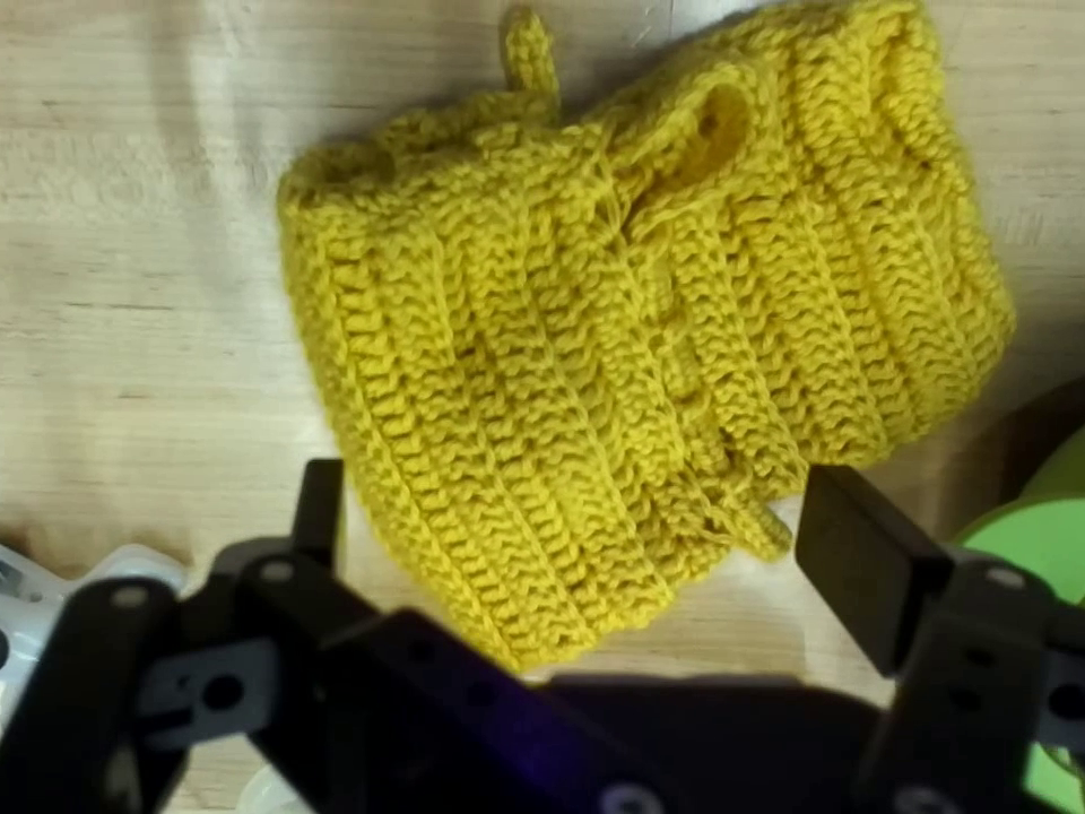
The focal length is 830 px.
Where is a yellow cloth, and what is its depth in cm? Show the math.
Location: (583, 339)
Edges: (330, 428), (959, 147)
Apparent size = sqrt((959 - 330)^2 + (428 - 147)^2) = 689 px
Actual size: about 19.3 cm
Depth = focal length * actual size / apparent size = 830 * 19.3 / 689 = 23.2 cm
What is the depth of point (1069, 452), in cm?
24.6
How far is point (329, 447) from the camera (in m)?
0.28
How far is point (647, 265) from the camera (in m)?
0.23
